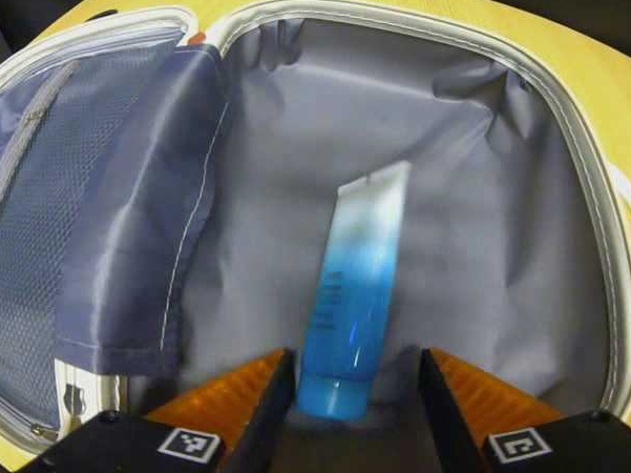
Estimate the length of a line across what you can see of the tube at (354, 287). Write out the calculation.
True size ≈ 3.1 cm
Endpoints: (319, 279), (390, 295)
Size in pixels = √((390 − 319)² + (295 − 279)²) = 73 px
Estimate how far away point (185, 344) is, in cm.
12.0
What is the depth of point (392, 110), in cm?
21.2
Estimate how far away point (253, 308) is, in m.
0.143
